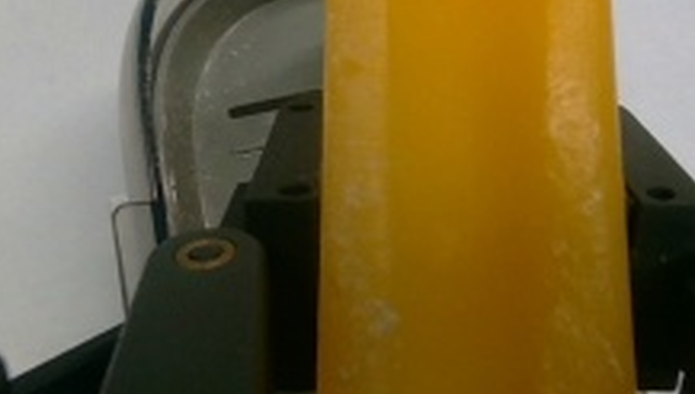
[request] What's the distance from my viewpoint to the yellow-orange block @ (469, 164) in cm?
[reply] From where the picture was taken, the yellow-orange block @ (469, 164) is about 7.4 centimeters away.
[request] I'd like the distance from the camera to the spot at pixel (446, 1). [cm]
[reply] By my estimate, the spot at pixel (446, 1) is 7.6 centimeters from the camera.
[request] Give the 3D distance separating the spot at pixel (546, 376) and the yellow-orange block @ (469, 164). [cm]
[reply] The segment joining the spot at pixel (546, 376) and the yellow-orange block @ (469, 164) has a length of 2.3 centimeters.
